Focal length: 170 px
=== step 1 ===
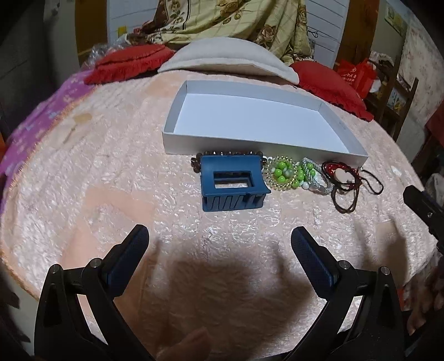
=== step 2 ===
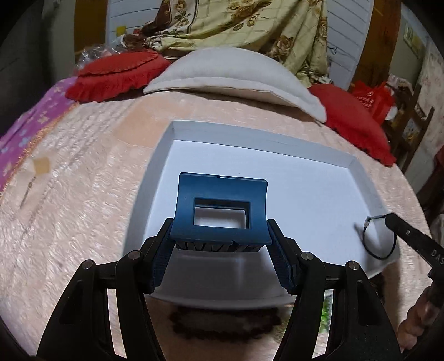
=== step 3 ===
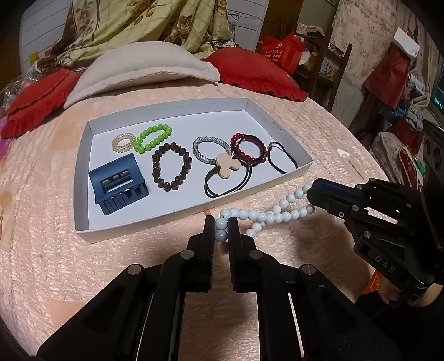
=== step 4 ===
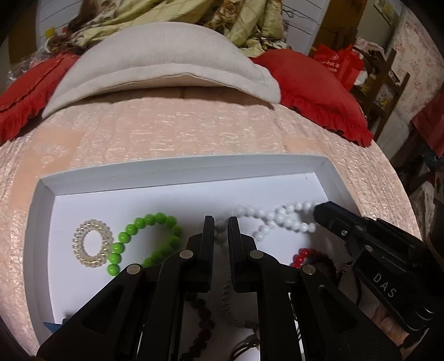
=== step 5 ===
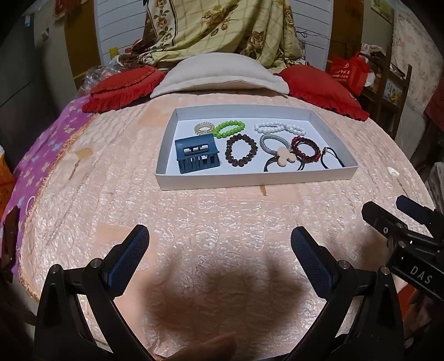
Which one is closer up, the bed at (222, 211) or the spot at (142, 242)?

Between the spot at (142, 242) and the bed at (222, 211), the nearer to the camera turns out to be the spot at (142, 242).

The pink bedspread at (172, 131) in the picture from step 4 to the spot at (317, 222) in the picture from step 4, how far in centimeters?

The pink bedspread at (172, 131) in the picture from step 4 and the spot at (317, 222) in the picture from step 4 sit about 19.1 cm from each other.

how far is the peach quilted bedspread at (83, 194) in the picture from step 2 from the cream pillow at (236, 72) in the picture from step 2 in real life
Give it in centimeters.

Measured in 3D, the distance from the cream pillow at (236, 72) in the picture from step 2 to the peach quilted bedspread at (83, 194) in the picture from step 2 is 35.7 cm.

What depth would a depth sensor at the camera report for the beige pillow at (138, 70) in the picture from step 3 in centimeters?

Relative to the camera, the beige pillow at (138, 70) in the picture from step 3 sits at a depth of 32.0 cm.

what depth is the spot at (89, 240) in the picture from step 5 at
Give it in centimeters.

The spot at (89, 240) in the picture from step 5 has a depth from the camera of 17.3 cm.

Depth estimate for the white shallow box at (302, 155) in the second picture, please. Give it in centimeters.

Measured from the camera, the white shallow box at (302, 155) in the second picture is 25.4 cm away.

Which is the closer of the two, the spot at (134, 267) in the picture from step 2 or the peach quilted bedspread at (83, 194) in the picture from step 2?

Between the peach quilted bedspread at (83, 194) in the picture from step 2 and the spot at (134, 267) in the picture from step 2, the nearer to the camera turns out to be the spot at (134, 267) in the picture from step 2.

